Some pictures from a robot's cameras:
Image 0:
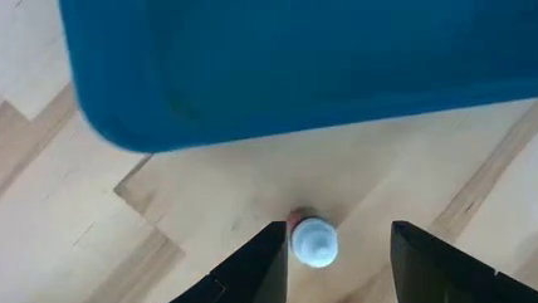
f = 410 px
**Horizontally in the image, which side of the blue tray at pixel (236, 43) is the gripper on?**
right

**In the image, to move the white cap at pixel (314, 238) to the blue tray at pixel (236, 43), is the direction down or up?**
up

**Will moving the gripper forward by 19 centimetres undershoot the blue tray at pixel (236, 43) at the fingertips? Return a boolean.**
false

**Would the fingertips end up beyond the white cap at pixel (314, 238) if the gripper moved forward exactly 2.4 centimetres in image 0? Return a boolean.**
false

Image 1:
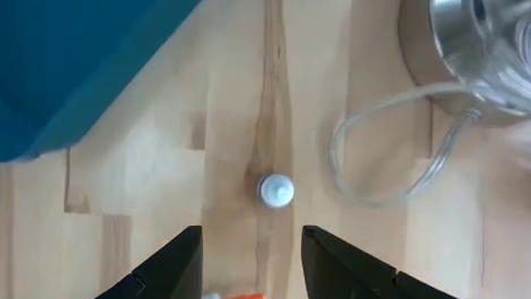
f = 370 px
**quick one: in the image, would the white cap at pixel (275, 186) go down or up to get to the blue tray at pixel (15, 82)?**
up

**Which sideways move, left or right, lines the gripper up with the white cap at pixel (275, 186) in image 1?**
right

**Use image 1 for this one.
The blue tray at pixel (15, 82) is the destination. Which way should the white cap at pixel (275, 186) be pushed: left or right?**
left

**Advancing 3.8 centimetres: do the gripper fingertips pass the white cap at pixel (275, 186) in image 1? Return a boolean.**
false

